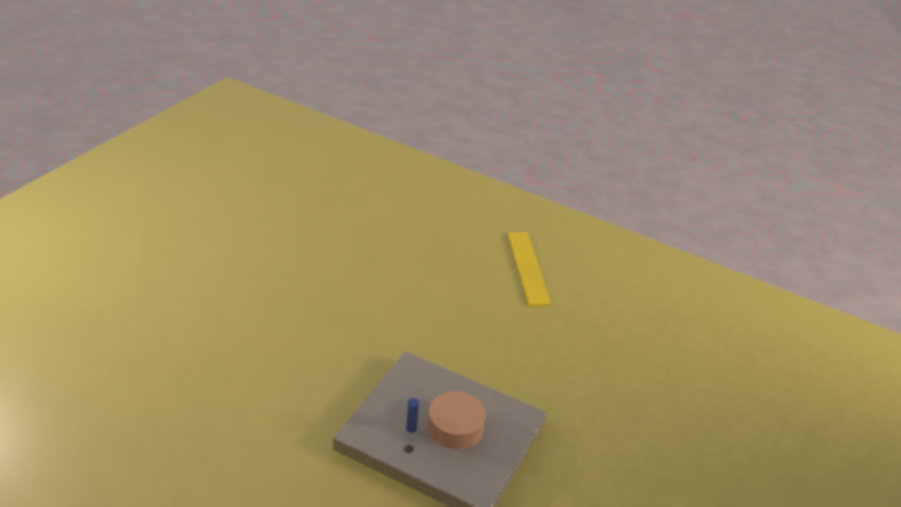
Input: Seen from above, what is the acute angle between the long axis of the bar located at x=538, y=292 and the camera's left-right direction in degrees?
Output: 82 degrees.
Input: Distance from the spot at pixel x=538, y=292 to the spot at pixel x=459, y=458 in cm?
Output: 25.1 cm.
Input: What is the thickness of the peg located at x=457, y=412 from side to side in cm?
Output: 4.9 cm.
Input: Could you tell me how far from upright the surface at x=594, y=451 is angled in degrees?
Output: 90 degrees.
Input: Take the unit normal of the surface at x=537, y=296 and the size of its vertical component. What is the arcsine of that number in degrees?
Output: 89 degrees.
